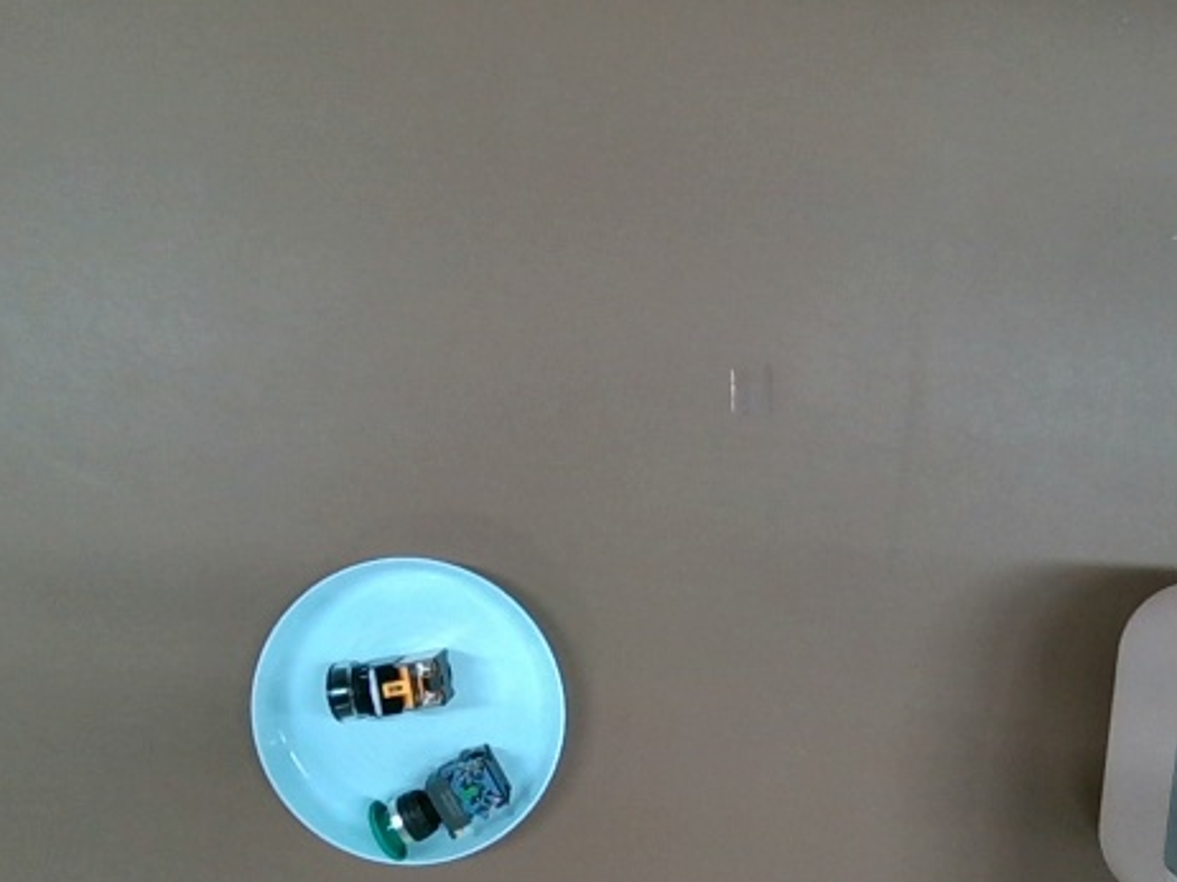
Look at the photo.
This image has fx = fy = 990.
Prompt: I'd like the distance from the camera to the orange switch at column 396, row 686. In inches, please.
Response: 22.3 inches or so.

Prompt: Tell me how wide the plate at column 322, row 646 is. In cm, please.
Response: 18.9 centimeters wide.

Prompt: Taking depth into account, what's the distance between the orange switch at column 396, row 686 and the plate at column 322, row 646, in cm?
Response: Best guess: 6.6 centimeters.

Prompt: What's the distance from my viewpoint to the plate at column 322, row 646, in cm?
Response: Somewhere near 59.9 centimeters.

